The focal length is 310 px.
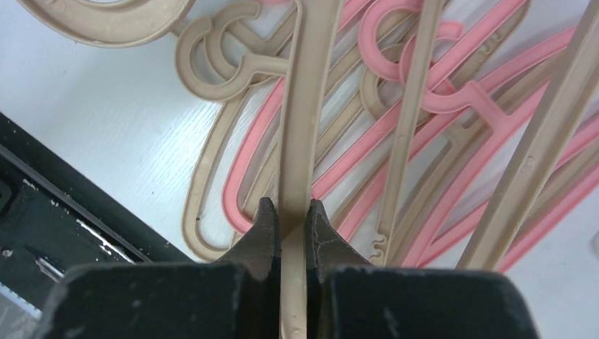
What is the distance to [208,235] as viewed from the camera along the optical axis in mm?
330

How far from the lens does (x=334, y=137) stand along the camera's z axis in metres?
0.31

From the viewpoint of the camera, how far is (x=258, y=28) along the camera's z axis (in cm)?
29.9

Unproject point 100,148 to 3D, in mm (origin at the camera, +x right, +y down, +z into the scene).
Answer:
(-208, -22, 321)

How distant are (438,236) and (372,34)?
0.703 feet

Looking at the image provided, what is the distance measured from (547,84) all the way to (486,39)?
0.223 feet

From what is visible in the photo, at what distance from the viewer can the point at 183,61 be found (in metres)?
0.30

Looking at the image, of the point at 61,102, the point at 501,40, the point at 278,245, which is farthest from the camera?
the point at 61,102

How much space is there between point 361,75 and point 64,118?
1.005ft

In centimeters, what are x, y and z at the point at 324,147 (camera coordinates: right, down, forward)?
(2.5, -2.2, 31.3)

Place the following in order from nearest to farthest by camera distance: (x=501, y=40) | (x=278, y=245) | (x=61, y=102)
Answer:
(x=278, y=245) → (x=501, y=40) → (x=61, y=102)

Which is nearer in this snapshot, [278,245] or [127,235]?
[278,245]

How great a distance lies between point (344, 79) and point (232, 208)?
0.17m

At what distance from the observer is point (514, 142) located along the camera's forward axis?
30.7cm

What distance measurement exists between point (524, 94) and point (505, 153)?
59 millimetres

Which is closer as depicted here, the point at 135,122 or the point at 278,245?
the point at 278,245

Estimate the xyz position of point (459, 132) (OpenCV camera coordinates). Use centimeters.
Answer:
(15.2, -3.5, 29.3)

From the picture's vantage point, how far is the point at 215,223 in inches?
12.90

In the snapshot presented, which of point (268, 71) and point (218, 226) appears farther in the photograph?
point (218, 226)

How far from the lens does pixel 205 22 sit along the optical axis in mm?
296

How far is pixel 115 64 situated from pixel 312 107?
28.3cm

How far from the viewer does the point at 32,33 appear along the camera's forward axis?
12.08 inches

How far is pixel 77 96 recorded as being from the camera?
31.4 cm
